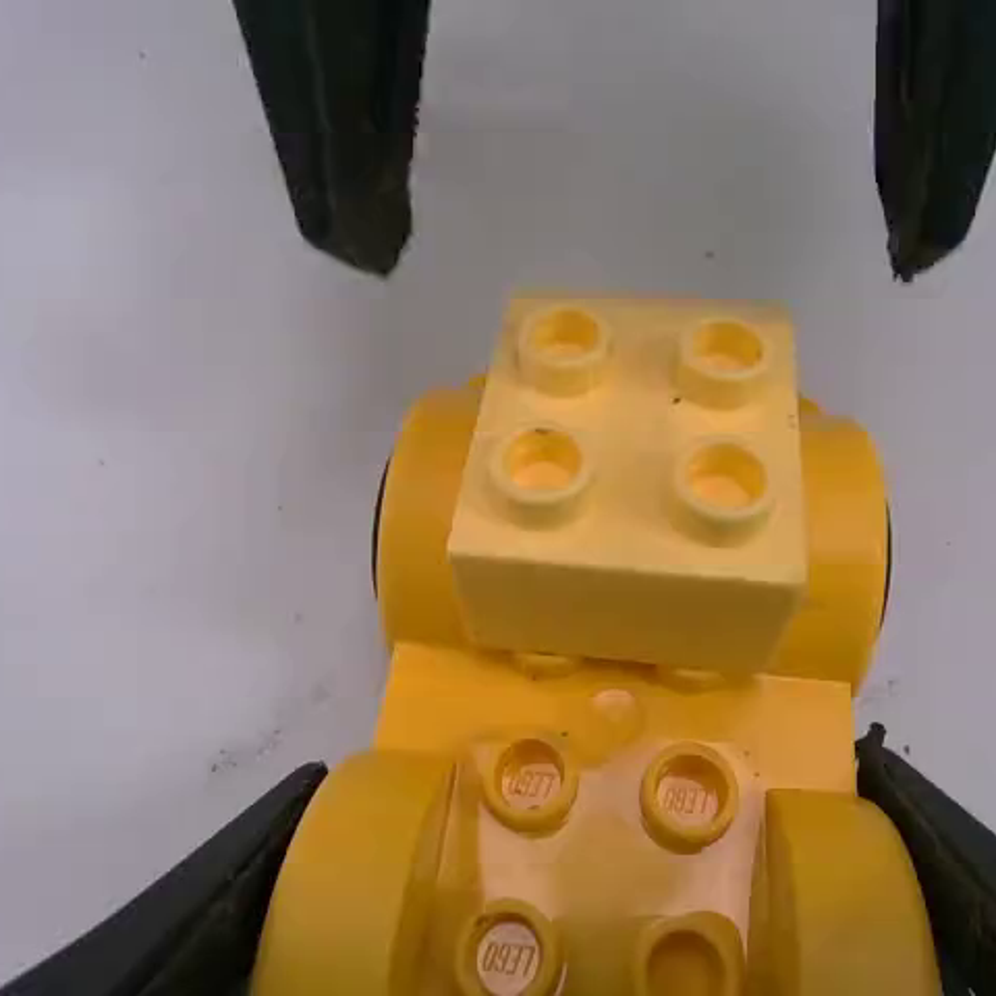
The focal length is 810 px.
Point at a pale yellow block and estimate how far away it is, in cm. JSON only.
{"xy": [631, 513], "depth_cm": 7.4}
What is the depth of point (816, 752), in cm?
8.4
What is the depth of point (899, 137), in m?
0.080
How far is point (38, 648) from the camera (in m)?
0.112
